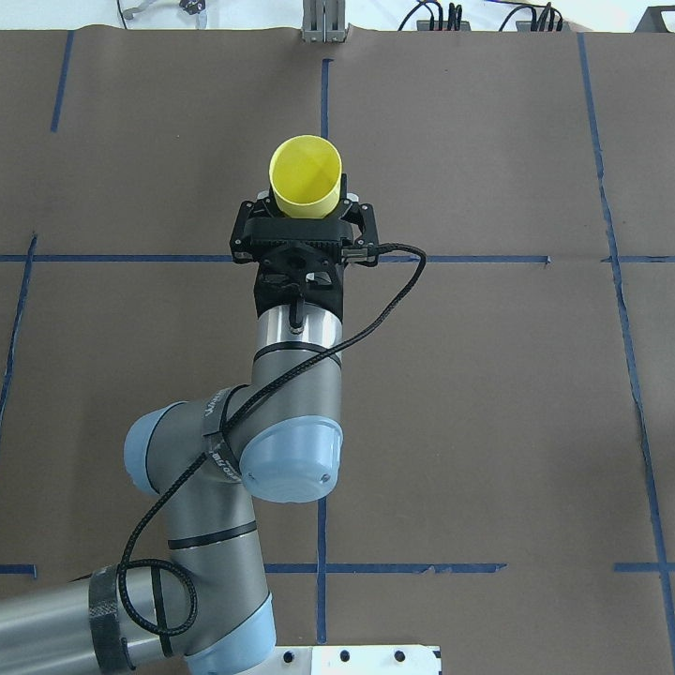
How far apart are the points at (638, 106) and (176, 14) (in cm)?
81.0
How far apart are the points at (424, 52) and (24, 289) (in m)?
0.688
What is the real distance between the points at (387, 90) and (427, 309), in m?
0.363
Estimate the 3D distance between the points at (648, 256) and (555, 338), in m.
0.186
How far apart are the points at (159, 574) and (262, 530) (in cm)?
25.1
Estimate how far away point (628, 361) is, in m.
0.849
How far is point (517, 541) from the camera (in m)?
0.768
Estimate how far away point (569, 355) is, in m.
0.853
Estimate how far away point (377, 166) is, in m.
0.950
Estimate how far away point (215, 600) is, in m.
0.516
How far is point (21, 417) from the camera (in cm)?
81.7
